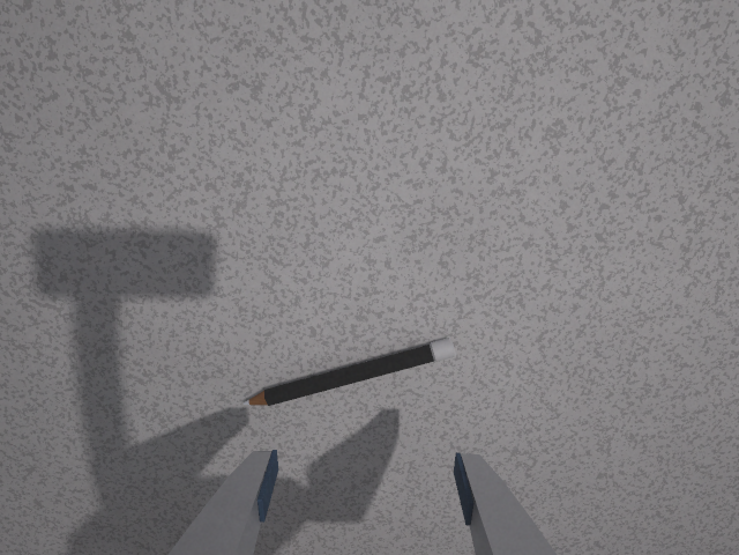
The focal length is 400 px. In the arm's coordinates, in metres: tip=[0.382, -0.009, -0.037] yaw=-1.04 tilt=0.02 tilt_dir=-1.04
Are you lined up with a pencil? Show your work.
Pencil: pixel (356, 372)
Where the gripper would land: (365, 378)
Offset right in the picture ~ -0.005 m
Offset up in the picture ~ 0.003 m
Picture right, in the arm's axes = (cos(yaw), sin(yaw)) = (cos(-1.04), sin(-1.04)) = (0.506, -0.862)
Picture up, in the arm's axes = (-sin(yaw), cos(yaw)) = (0.862, 0.506)
Move = offset right * picture right + offset up * picture up = -0.005 * (0.506, -0.862) + 0.003 * (0.862, 0.506) = (0.000, 0.006) m
Target = tip + move = (0.382, -0.009) + (0.000, 0.006) = (0.382, -0.003) m
Length of the move = sqrt(0.000**2 + 0.006**2) = 0.006 m
Lined up (within 0.02 m)? 0.006 < 0.02, so yes
